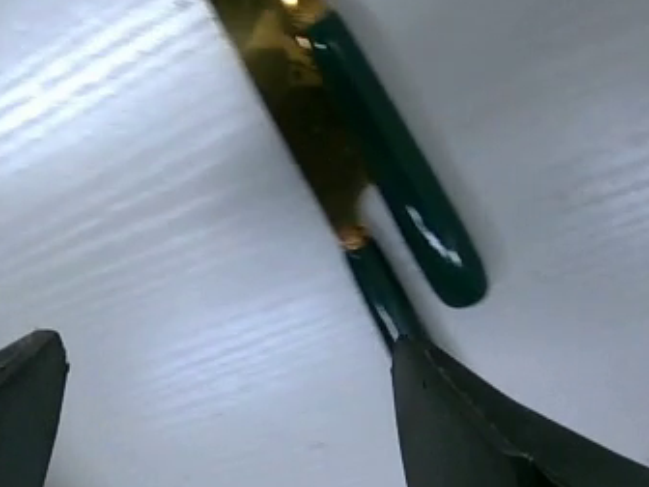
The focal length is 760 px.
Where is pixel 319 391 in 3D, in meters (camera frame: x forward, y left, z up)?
(0.220, 0.002, -0.043)

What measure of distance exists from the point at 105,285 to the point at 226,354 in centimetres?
4.0

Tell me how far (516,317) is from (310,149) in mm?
71

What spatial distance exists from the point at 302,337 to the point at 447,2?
96 millimetres

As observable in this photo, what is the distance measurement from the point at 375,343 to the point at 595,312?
0.06 metres

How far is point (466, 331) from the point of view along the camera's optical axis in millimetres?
208

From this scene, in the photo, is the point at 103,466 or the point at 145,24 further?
the point at 103,466

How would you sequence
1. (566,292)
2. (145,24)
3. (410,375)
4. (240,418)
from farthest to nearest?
1. (240,418)
2. (566,292)
3. (145,24)
4. (410,375)

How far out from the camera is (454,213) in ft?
0.62

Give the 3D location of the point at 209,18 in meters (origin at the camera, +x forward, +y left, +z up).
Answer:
(0.179, 0.028, 0.053)

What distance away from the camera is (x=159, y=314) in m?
0.21

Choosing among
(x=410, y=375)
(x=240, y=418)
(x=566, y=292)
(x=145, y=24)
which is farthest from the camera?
(x=240, y=418)

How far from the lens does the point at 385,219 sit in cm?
19.5

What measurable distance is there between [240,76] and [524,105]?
68mm

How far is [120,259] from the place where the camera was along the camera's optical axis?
8.20 inches

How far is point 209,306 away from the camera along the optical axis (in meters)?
0.21

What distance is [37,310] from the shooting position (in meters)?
0.22

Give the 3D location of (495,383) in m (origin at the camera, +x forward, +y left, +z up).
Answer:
(0.214, -0.047, -0.039)

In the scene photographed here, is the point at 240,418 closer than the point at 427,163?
No

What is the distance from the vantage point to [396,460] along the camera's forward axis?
0.23 m

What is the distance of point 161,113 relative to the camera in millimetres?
190

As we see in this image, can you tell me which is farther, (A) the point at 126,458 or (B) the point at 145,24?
(A) the point at 126,458

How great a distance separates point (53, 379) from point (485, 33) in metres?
0.12
